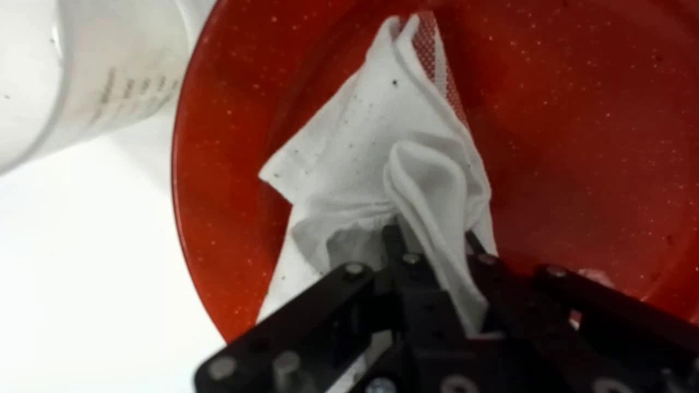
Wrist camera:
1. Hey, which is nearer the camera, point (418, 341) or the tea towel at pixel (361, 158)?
point (418, 341)
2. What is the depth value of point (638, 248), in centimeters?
18.6 centimeters
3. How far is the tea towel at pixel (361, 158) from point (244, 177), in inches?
2.0 inches
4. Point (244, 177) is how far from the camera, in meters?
0.164 meters
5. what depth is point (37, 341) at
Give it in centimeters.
22.7 centimeters
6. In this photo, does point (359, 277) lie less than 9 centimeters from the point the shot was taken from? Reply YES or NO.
NO
